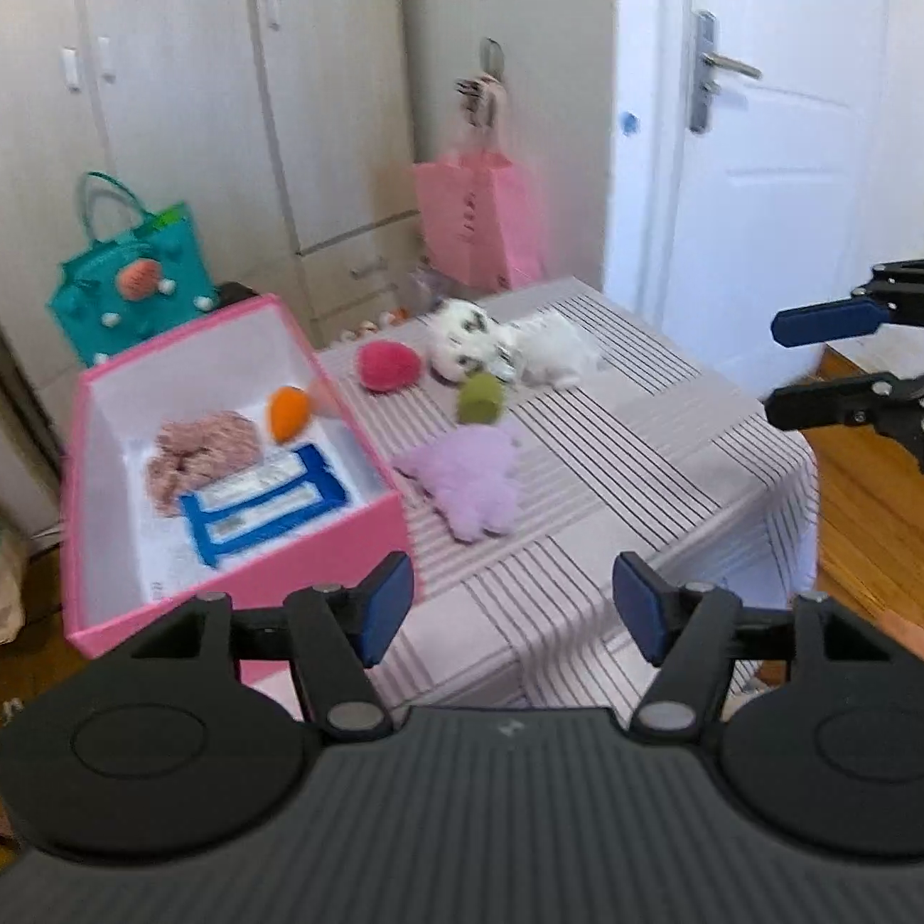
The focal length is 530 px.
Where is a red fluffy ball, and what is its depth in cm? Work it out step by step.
Location: (386, 367)
Opposite edges: (357, 366), (422, 366)
Size in the image = 422 - 357 = 65 px
Actual size: about 6.3 cm
Depth = focal length * actual size / size in the image = 530 * 6.3 / 65 = 51.4 cm
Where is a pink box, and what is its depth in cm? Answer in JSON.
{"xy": [129, 563], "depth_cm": 32.6}
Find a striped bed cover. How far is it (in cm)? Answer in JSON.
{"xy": [658, 460], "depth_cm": 43.7}
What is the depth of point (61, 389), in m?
0.849
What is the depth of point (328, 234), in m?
1.151
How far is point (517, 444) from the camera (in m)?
0.454
